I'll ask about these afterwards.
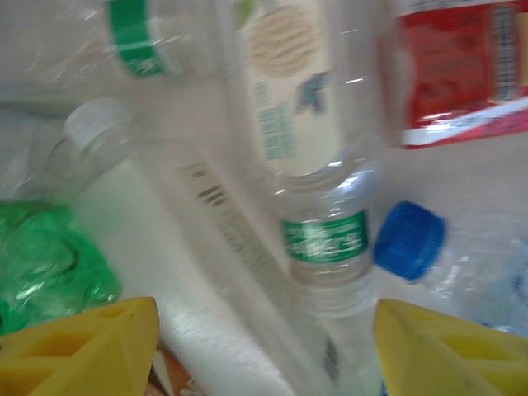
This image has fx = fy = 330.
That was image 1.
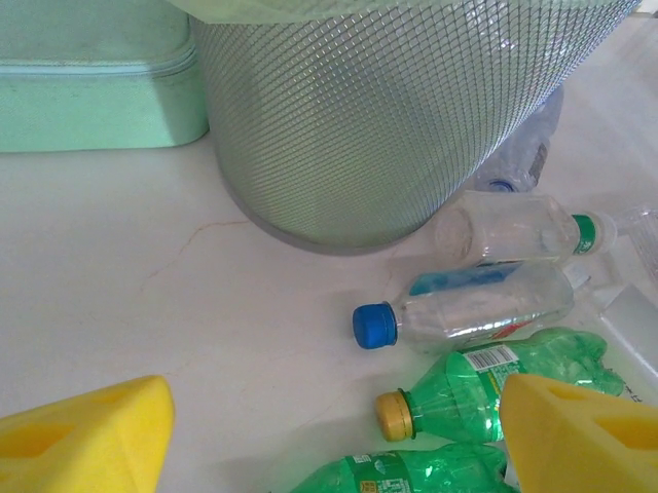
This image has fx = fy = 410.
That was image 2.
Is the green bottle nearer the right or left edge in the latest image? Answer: right
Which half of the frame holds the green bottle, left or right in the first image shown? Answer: left
